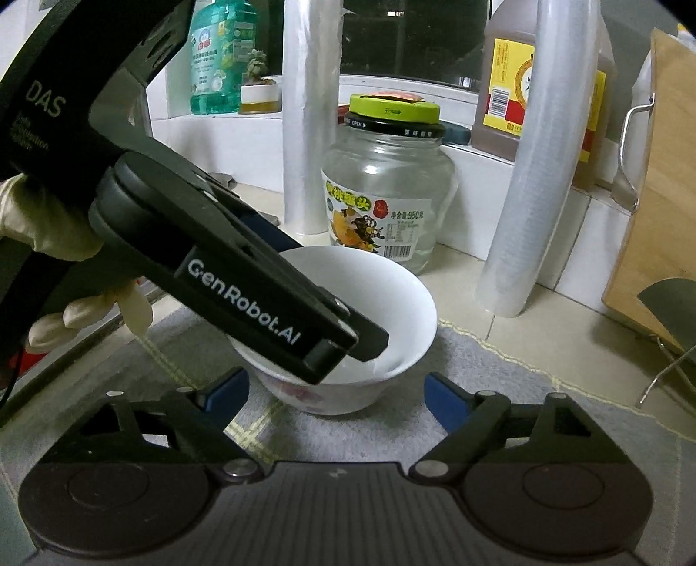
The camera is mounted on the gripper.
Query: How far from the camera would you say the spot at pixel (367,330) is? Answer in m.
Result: Approximately 0.14 metres.
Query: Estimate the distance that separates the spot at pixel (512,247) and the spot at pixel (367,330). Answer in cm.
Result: Roughly 15 centimetres.
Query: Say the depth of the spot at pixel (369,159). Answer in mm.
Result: Close to 219 millimetres.
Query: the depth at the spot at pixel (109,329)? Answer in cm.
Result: Approximately 21 centimetres.
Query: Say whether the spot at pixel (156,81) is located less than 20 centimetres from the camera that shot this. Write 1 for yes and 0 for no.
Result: 0
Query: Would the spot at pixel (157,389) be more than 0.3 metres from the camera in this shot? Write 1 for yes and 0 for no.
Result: 0
